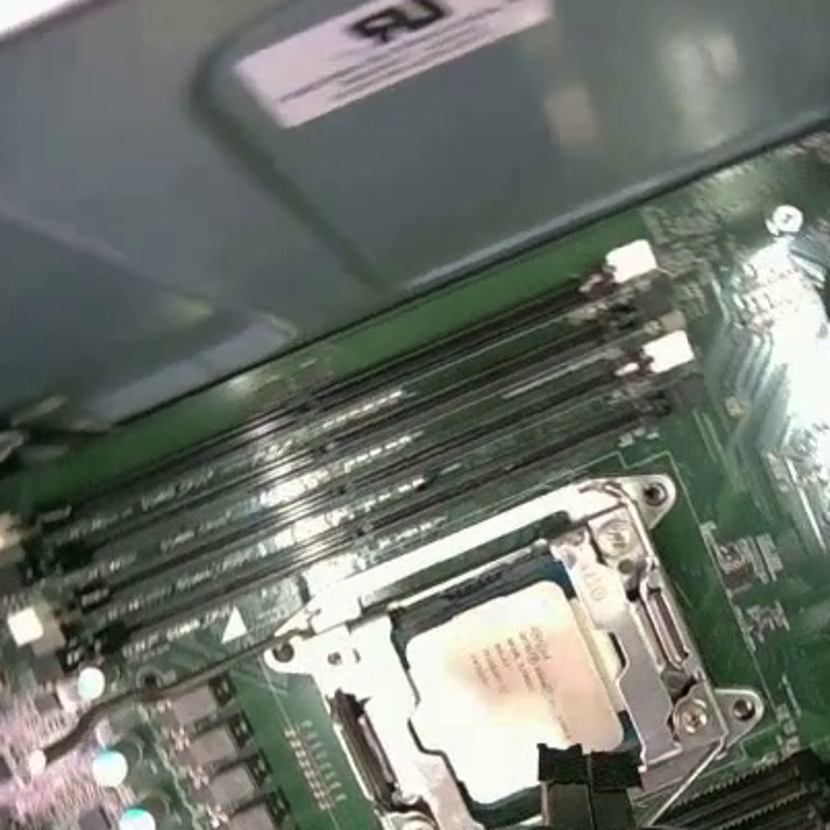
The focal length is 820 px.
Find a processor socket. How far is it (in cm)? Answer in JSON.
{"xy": [531, 628], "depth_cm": 18.5}
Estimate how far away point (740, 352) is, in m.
0.19
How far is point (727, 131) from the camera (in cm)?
16.9
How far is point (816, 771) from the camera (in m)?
0.19
